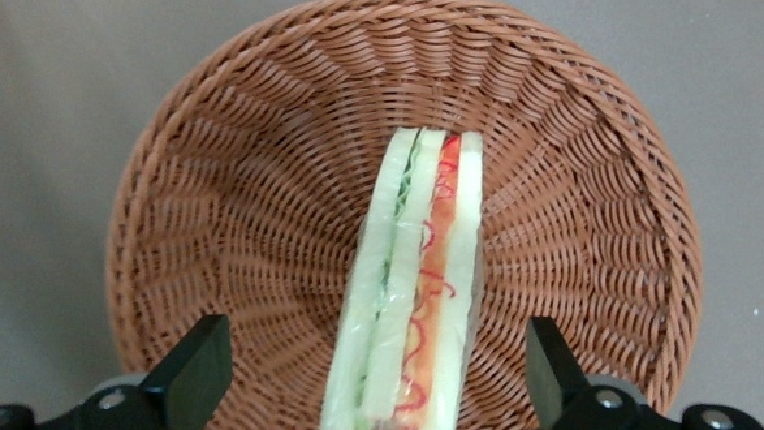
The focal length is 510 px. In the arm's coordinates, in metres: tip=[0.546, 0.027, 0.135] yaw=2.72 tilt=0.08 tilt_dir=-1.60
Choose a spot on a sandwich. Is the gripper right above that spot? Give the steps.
Sandwich: pixel (417, 274)
Where the gripper would land: (392, 282)
Error right in the picture ≈ 0.010 m
Error up in the picture ≈ 0.002 m
Picture right, in the arm's axes = (cos(yaw), sin(yaw)) = (cos(2.72), sin(2.72)) = (-0.912, 0.409)
Picture up, in the arm's axes = (-sin(yaw), cos(yaw)) = (-0.409, -0.912)
Move = error right * picture right + error up * picture up = 0.010 * (-0.912, 0.409) + 0.002 * (-0.409, -0.912) = (-0.010, 0.002) m
New position = tip + move = (0.546, 0.027) + (-0.010, 0.002) = (0.536, 0.029) m
Length of the move = sqrt((-0.010)^2 + 0.002^2) = 0.010 m
Lined up (within 0.02 m)? 0.010 < 0.02, so yes
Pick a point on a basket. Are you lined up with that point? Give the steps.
Basket: pixel (249, 196)
Where the gripper would land: (392, 282)
Error right in the picture ≈ -0.087 m
Error up in the picture ≈ 0.022 m
Picture right, in the arm's axes = (cos(yaw), sin(yaw)) = (cos(2.72), sin(2.72)) = (-0.912, 0.409)
Picture up, in the arm's axes = (-sin(yaw), cos(yaw)) = (-0.409, -0.912)
Move = error right * picture right + error up * picture up = -0.087 * (-0.912, 0.409) + 0.022 * (-0.409, -0.912) = (0.070, -0.056) m
New position = tip + move = (0.546, 0.027) + (0.070, -0.056) = (0.616, -0.029) m
Length of the move = sqrt(0.070^2 + (-0.056)^2) = 0.090 m
Lined up (within 0.02 m)? 0.090 >= 0.02, so no
